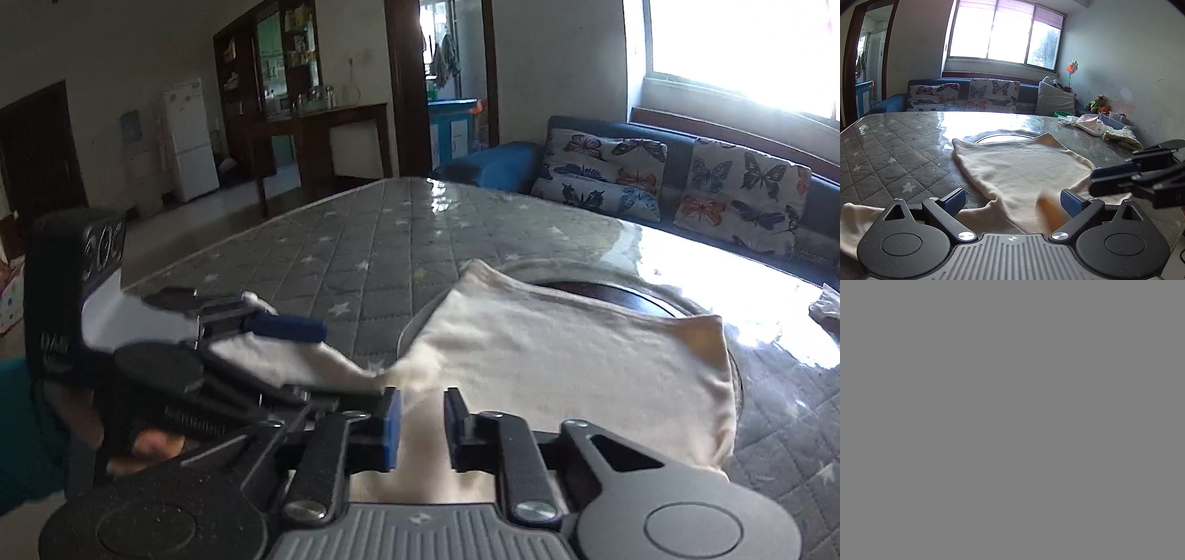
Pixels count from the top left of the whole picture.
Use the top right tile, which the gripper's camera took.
- Need the closer of the cream garment at pixel x=1023, y=172 and the round dark inset at pixel x=1004, y=137 to the camera.
- The cream garment
- Which one is more distant from the lens: the grey quilted table at pixel x=894, y=146 or the point at x=935, y=201?
- The grey quilted table at pixel x=894, y=146
- Next: the point at x=991, y=38 or the point at x=1145, y=94, which is closer to the camera?
- The point at x=1145, y=94
- In this picture, how far from the camera is the point at x=1055, y=224? Measure in inches.
- 7.2 inches
- how far away is the round dark inset at pixel x=1004, y=137 from the grey quilted table at pixel x=894, y=146
Measure in inches.
- 11.4 inches
- How far does the camera sit from the point at x=905, y=93? Measure in inches.
- 63.2 inches
